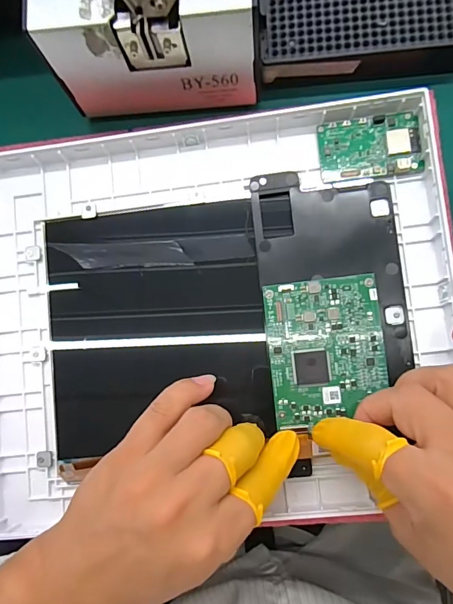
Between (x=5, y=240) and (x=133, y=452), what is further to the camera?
(x=5, y=240)

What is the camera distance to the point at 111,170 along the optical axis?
0.995 ft

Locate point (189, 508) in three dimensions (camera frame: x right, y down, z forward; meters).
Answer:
(-0.017, 0.094, 0.176)

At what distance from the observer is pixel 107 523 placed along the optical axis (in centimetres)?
17.9

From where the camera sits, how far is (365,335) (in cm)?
25.4

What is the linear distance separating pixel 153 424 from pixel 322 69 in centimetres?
25.6

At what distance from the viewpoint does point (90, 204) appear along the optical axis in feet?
0.975

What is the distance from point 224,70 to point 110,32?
6.8 cm

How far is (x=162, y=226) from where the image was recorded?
3.301 feet

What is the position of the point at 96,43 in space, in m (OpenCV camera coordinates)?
(-0.073, -0.141, 0.251)

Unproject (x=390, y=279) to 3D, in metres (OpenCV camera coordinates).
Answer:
(0.104, -0.011, 0.266)

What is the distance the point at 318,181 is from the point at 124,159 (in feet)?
0.445

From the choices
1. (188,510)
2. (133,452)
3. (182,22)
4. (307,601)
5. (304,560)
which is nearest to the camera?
(188,510)

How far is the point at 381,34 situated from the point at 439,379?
0.231 m

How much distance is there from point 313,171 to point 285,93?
0.206ft

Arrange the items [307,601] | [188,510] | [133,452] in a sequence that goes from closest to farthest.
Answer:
[188,510], [133,452], [307,601]

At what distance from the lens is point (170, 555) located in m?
0.170

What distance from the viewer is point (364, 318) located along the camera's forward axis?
0.257 metres

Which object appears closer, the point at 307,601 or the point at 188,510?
the point at 188,510

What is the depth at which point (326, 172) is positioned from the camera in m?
0.284

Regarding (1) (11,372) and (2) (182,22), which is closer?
(2) (182,22)

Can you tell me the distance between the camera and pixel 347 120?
0.288 metres

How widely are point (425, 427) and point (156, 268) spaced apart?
105.8 centimetres
